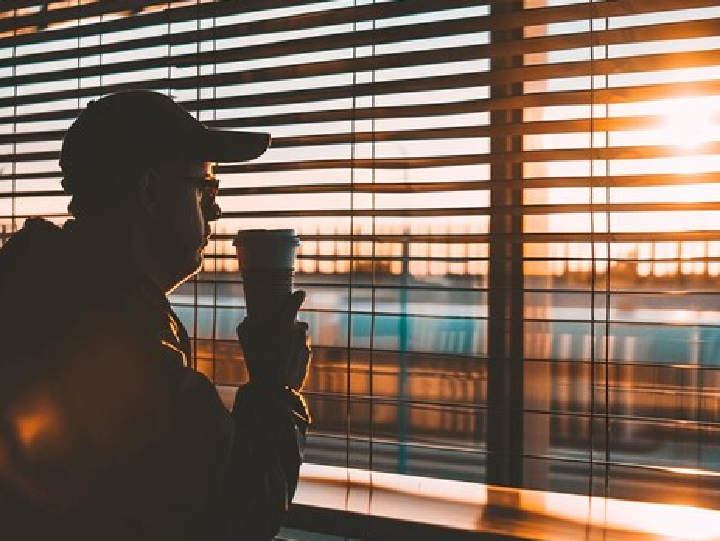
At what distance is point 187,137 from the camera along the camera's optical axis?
113 cm

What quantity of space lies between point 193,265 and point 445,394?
11828 millimetres

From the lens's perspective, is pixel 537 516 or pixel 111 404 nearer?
pixel 111 404

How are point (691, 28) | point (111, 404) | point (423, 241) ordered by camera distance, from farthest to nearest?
point (423, 241) → point (691, 28) → point (111, 404)

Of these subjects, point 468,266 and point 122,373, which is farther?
point 468,266

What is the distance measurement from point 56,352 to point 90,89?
1105 millimetres

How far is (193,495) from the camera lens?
1012 mm

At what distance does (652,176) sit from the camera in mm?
1373

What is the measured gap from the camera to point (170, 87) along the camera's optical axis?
1864 millimetres

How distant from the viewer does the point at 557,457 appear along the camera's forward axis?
1.44m

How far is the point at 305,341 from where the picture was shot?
1161 mm

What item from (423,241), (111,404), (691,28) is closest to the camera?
(111,404)

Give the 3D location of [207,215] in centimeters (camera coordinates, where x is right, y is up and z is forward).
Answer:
(-19, 7, 119)

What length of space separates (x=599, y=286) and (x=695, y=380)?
0.32 meters

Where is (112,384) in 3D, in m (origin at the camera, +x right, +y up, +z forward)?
(-0.25, -0.12, 0.99)

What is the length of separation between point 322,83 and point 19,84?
766mm

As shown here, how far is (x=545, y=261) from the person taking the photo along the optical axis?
4.88 ft

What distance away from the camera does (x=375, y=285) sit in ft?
5.34

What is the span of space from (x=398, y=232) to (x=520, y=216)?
0.67 ft

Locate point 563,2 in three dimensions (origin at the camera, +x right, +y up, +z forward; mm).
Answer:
(309, 407, 1486)

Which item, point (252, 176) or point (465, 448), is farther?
point (252, 176)

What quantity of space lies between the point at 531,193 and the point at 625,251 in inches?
7.2

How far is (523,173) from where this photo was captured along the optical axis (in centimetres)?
152
